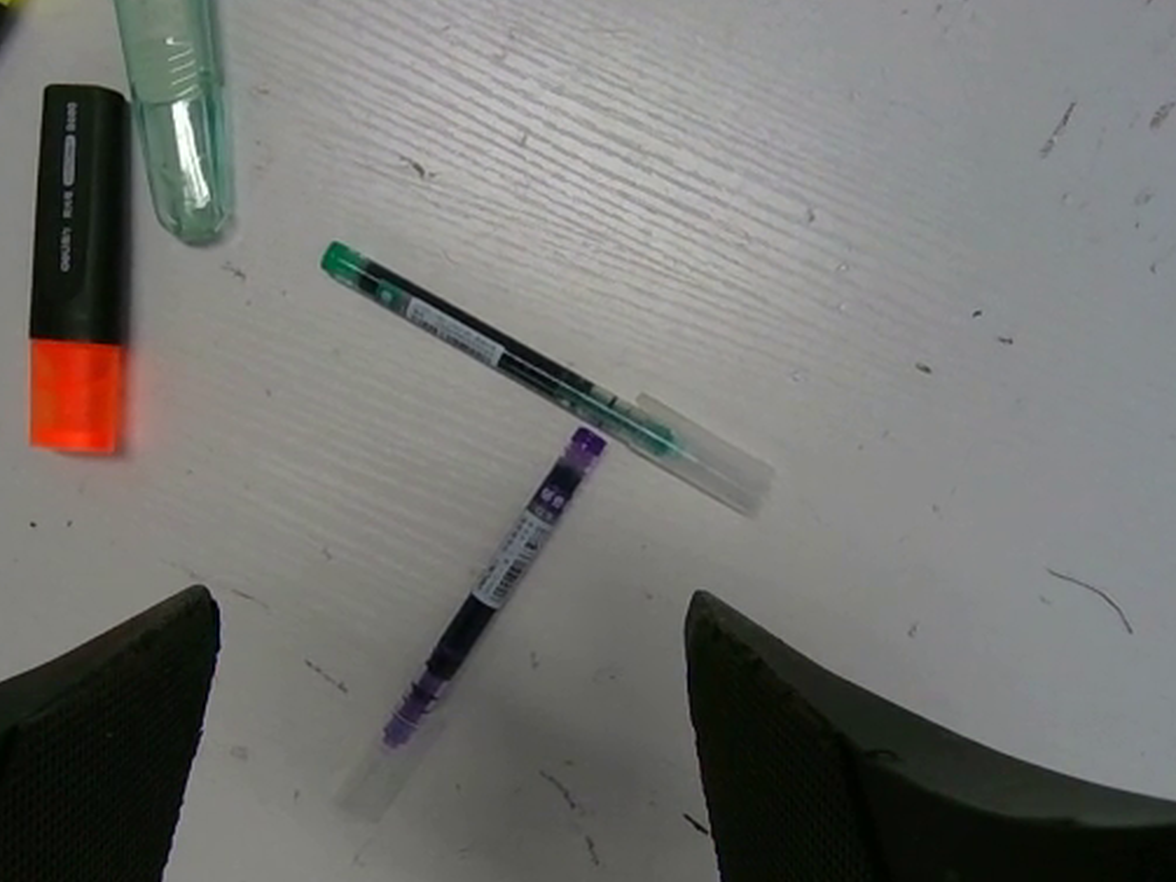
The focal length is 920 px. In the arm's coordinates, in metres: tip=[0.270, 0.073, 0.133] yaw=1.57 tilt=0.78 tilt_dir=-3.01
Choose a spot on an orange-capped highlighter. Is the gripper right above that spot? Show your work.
Orange-capped highlighter: at (78, 300)
Going straight down, the gripper lands at: (519, 518)
Error right in the picture ≈ -0.128 m
Error up in the picture ≈ 0.062 m
Picture right, in the arm's axes = (cos(yaw), sin(yaw)) = (cos(1.57), sin(1.57)) = (0.001, 1.000)
Picture up, in the arm's axes = (-sin(yaw), cos(yaw)) = (-1.000, 0.001)
Move = error right · picture right + error up · picture up = -0.128 · (0.001, 1.000) + 0.062 · (-1.000, 0.001) = (-0.062, -0.128) m
New position = tip + move = (0.270, 0.073) + (-0.062, -0.128) = (0.208, -0.055) m
Length of the move = √((-0.062)² + (-0.128)²) = 0.142 m
Lined up (within 0.02 m)? 0.142 ≥ 0.02, so no
